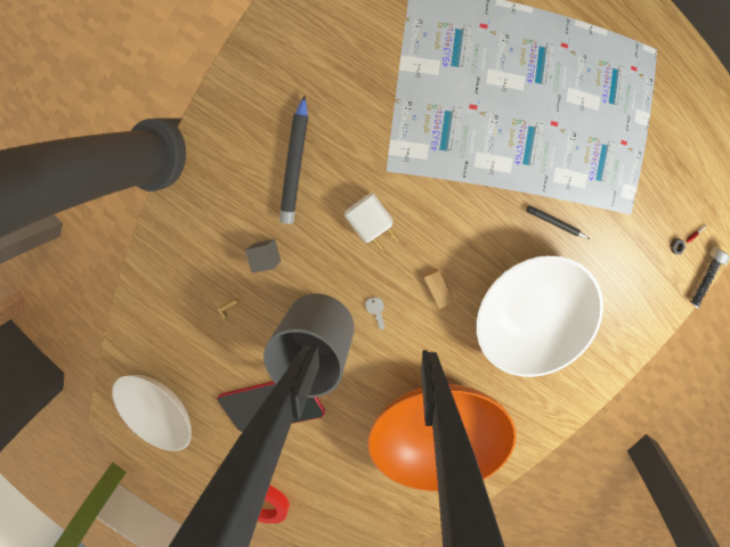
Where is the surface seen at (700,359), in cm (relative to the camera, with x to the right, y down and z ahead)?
(136.7, 35.9, 112.6)

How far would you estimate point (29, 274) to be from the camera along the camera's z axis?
134.4cm

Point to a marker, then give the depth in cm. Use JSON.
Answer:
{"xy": [293, 163], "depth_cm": 39.3}

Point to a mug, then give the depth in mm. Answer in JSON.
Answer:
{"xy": [318, 323], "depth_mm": 397}

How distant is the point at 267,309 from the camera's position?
47.7 centimetres

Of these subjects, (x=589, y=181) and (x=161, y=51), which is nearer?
(x=589, y=181)

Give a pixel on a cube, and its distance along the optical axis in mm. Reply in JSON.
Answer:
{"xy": [262, 255], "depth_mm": 421}

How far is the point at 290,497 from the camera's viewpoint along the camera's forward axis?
61.7cm

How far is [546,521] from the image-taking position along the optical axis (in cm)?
153.0

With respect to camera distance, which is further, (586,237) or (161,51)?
(161,51)

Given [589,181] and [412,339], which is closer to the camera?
[589,181]

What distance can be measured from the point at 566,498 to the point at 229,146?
196.0cm

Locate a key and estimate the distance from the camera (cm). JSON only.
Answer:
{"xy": [375, 309], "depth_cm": 45.6}

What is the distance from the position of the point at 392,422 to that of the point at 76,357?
1.732 metres

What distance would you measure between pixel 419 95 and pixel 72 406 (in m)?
2.284

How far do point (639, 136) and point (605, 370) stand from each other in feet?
1.052

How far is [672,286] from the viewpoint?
1.322ft

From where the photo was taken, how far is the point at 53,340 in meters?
1.461

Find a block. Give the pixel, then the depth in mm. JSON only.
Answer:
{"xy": [438, 288], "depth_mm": 430}

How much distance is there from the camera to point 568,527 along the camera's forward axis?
1.547 m

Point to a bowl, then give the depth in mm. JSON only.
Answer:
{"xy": [540, 316], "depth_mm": 435}

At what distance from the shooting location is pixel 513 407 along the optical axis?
1.616 feet

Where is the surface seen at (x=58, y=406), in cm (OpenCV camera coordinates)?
(-178.4, 75.4, 165.2)
